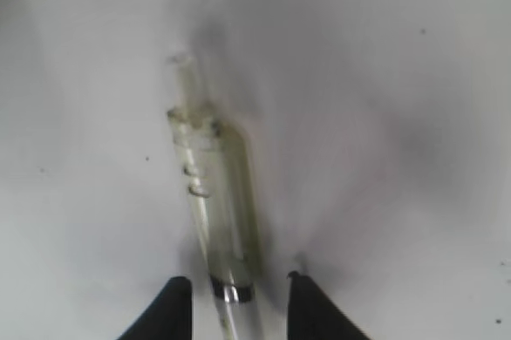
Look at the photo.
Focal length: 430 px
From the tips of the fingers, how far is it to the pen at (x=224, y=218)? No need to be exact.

roughly 0.03 meters

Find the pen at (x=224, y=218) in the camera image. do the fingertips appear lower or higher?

lower

